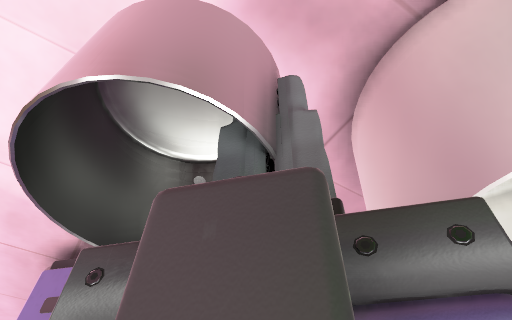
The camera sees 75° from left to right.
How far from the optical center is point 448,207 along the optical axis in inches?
2.70

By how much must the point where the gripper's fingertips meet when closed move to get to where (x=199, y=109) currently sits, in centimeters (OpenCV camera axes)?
(-3.9, -0.2, 2.9)

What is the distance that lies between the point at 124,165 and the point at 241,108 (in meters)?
0.107

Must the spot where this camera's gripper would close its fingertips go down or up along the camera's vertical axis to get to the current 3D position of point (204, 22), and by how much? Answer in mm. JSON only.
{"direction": "up", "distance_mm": 27}

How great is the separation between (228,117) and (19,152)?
0.329ft

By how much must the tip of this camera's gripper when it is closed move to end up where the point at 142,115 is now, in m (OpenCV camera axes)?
(-0.072, 0.000, 0.033)

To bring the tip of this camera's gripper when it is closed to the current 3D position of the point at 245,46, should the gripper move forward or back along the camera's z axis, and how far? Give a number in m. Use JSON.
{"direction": "back", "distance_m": 0.023}

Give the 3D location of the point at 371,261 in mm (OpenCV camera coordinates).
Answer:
(22, 20, 64)

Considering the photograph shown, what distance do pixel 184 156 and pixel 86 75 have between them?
0.117m

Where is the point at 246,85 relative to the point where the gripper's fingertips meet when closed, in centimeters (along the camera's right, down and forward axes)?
(-1.1, 0.0, -4.2)

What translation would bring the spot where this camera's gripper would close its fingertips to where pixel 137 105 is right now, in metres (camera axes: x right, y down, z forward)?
(-0.074, -0.005, 0.028)

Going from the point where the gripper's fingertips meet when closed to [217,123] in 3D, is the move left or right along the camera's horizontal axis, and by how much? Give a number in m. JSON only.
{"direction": "left", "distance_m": 0.030}

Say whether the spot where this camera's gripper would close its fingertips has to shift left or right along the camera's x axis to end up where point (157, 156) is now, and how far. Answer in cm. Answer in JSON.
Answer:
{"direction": "left", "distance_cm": 6.8}

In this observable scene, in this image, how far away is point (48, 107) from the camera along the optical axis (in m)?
0.128

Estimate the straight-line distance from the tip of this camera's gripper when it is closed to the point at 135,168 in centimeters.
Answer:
8.8

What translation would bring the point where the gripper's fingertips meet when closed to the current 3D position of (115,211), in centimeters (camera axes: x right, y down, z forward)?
(-7.8, 5.1, 0.9)

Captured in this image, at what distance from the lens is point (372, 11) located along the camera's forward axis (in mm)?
320

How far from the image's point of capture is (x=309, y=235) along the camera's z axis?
1.81 inches

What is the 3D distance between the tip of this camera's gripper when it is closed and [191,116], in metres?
0.055

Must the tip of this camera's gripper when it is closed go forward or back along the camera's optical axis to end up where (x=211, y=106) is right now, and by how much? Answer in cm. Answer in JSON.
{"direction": "forward", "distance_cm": 2.7}
